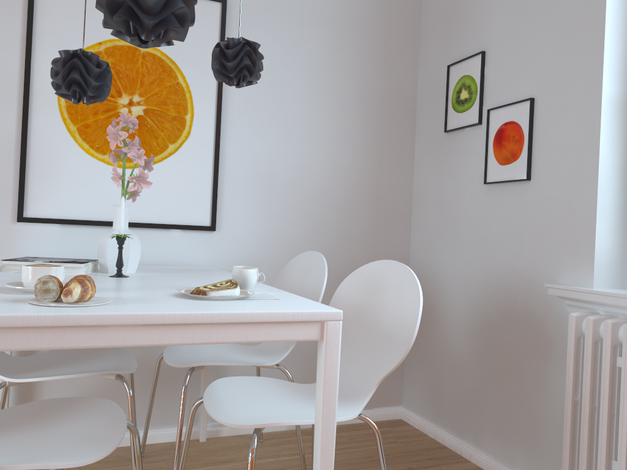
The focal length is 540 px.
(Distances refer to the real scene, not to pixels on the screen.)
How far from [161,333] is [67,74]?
88cm

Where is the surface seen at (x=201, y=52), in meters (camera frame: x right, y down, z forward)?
(-0.43, -0.79, 2.42)

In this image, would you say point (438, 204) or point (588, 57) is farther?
point (438, 204)

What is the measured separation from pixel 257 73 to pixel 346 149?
100 centimetres

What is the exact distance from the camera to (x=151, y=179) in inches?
92.2

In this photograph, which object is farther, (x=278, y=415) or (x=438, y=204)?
(x=438, y=204)

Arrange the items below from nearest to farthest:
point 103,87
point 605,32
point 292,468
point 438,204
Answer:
point 103,87 < point 605,32 < point 292,468 < point 438,204

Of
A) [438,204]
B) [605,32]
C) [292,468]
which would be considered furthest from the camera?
[438,204]

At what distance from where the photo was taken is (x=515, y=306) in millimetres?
2156

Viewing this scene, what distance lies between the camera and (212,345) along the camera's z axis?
7.40 feet

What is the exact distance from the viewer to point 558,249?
1.98m

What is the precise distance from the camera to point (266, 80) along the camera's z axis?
100 inches

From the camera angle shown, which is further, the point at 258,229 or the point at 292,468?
the point at 258,229

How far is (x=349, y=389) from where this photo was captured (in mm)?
1680

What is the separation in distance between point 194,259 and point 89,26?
3.51ft

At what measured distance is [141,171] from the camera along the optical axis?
1.88 meters

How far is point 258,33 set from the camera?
2.52m

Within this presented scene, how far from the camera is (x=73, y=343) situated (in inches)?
41.2

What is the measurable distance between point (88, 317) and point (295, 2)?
2028mm

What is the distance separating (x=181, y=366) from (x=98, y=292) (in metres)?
0.64

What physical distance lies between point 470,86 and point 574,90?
57cm

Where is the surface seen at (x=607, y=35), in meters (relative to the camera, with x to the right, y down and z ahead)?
(1.05, -0.66, 1.84)

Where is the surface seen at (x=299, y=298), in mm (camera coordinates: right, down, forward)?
(5, 185, 1432)
